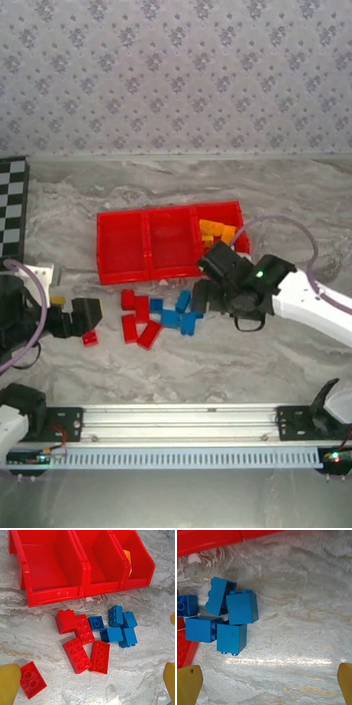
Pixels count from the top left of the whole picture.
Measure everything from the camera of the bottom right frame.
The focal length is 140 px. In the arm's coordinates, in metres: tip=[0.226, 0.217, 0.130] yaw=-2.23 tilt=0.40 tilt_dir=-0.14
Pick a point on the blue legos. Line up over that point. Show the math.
Blue legos: pixel (240, 609)
Spot straight below the gripper: (286, 634)
Gap right in the picture ~ -0.054 m
Gap up in the picture ~ 0.038 m
Picture right, in the arm's axes = (cos(yaw), sin(yaw)) = (cos(-2.23), sin(-2.23)) = (-0.612, -0.790)
Picture up, in the arm's axes = (-sin(yaw), cos(yaw)) = (0.790, -0.612)
Move = gap right * picture right + gap up * picture up = -0.054 * (-0.612, -0.790) + 0.038 * (0.790, -0.612) = (0.063, 0.019) m
New position = tip + move = (0.226, 0.217) + (0.063, 0.019) = (0.289, 0.236) m
Length of the move = sqrt(0.063**2 + 0.019**2) = 0.066 m
Lined up before moving (within 0.02 m)? 0.066 >= 0.02, so no
